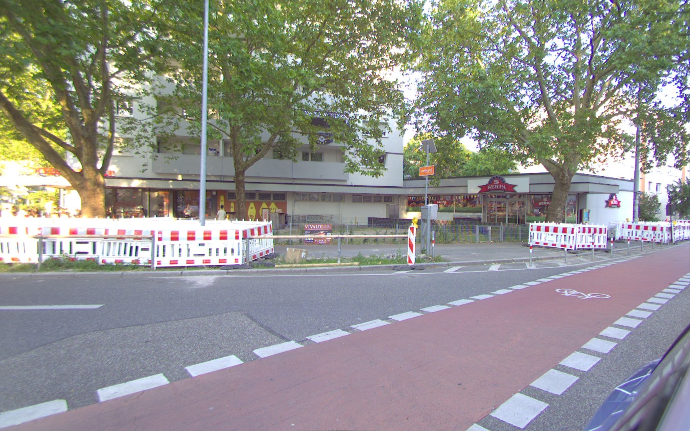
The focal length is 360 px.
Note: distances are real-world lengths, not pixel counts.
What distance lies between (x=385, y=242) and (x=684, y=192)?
50.5 metres

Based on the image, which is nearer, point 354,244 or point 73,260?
point 73,260

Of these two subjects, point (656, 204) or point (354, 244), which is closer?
point (354, 244)

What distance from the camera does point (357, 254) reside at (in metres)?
11.9

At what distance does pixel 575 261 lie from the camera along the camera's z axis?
11928mm

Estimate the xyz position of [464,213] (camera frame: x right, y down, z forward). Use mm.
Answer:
(10206, 130, 29429)

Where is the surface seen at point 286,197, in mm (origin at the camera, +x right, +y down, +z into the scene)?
(-4405, -1157, 29485)

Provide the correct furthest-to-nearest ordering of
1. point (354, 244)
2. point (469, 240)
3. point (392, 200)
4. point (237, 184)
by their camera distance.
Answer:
point (392, 200), point (237, 184), point (469, 240), point (354, 244)

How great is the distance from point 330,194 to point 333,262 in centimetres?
2115

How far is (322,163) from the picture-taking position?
97.9ft

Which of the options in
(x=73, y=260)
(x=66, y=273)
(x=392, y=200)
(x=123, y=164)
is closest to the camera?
(x=66, y=273)

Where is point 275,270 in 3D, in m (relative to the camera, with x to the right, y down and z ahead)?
(-1.65, 1.46, 9.11)

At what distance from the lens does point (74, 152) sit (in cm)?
1548

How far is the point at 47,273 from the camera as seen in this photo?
8.11 metres

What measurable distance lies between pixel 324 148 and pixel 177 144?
1185cm

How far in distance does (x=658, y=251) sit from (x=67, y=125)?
1032 inches

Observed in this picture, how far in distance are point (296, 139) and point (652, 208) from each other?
43251mm

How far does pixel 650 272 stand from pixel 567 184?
1337cm

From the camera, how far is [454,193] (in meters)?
29.9

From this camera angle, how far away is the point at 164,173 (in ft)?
87.6

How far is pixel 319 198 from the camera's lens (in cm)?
3047

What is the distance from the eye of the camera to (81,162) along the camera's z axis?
15.6 meters

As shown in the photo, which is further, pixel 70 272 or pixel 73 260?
pixel 73 260
